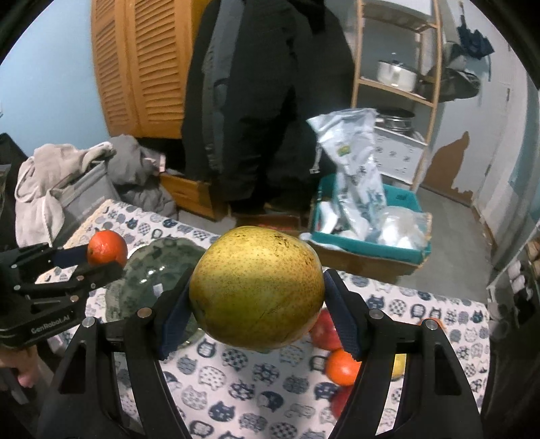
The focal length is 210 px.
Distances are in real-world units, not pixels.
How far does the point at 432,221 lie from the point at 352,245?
1.04m

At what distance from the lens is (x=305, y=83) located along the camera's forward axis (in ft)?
1.49

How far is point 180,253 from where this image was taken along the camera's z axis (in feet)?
1.42

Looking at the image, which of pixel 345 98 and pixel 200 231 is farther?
pixel 345 98

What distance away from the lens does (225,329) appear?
8.5 cm

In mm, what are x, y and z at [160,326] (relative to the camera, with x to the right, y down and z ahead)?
(-40, 42, 67)

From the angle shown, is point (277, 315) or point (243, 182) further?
point (243, 182)

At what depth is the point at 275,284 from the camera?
0.287 feet

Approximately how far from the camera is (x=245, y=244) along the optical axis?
9.8 centimetres

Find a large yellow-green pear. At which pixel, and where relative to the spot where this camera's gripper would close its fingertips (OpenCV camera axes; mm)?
(255, 287), offset (-4, -7, -43)

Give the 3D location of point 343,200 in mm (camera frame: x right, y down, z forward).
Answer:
(223, -50, 535)

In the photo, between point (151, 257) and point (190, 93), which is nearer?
point (151, 257)

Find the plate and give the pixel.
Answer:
[152,270]

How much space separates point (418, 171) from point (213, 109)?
706 millimetres

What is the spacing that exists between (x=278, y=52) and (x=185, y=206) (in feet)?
2.75

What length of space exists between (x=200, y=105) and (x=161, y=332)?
0.63 metres

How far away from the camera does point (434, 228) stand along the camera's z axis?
0.97 meters

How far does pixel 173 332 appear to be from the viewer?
0.242 ft

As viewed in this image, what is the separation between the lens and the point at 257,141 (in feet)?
1.77
